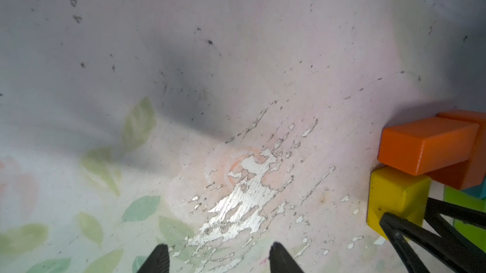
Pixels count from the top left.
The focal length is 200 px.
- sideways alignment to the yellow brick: right by 14.7 cm
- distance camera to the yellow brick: 16.0 cm
